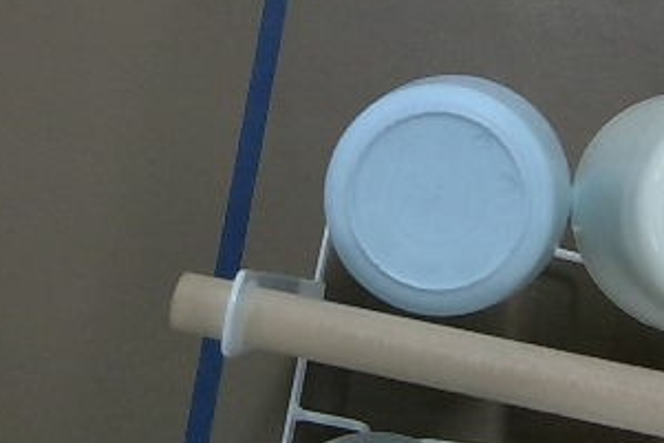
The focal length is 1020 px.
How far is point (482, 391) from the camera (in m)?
0.23
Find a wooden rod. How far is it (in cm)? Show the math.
Location: (327, 333)
Endpoints: (648, 432), (660, 374)
Span in pixels = √((660 - 648)² + (432 - 374)²) = 59 px
True span ≈ 1.3 cm
Distance from the camera = focal length · true span / span in pixels = 1020 · 1.3 / 59 = 22.5 cm
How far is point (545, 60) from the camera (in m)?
0.42
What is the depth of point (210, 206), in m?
0.42
